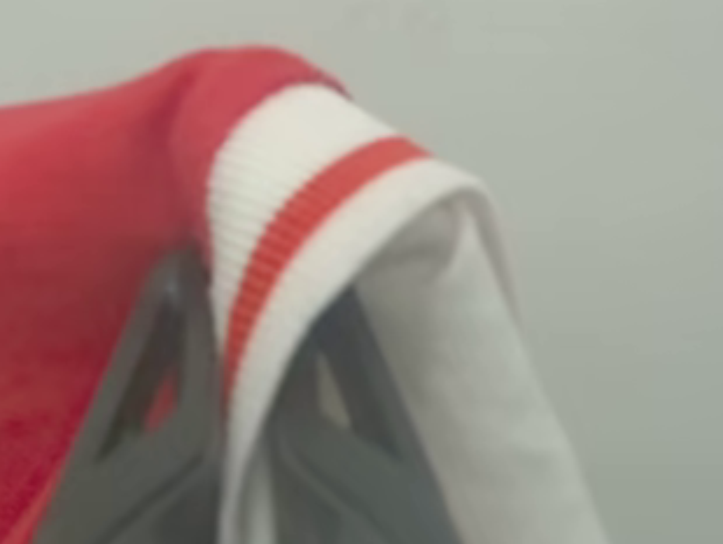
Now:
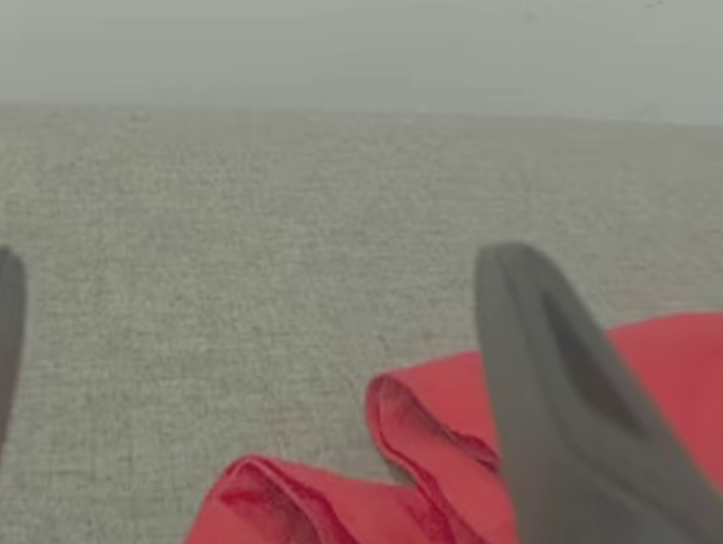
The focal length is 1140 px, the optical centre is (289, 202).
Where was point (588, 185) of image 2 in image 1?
out of view
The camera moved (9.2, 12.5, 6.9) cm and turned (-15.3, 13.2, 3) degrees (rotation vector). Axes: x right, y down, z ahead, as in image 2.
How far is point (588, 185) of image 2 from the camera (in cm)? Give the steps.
Match in image 1: out of view, so can't triangulate
Estimated depth ≈ 39.0 cm
